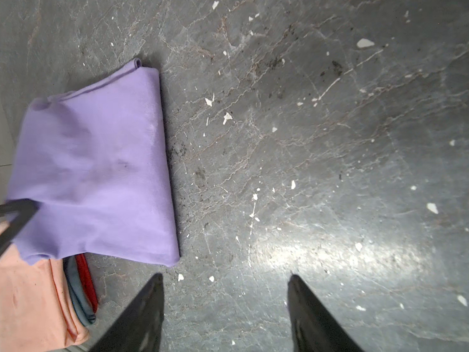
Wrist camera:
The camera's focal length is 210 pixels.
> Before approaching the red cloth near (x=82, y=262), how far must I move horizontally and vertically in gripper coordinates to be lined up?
26.8 centimeters to the left / 25.1 centimeters down
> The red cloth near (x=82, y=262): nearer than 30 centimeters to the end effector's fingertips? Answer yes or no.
no
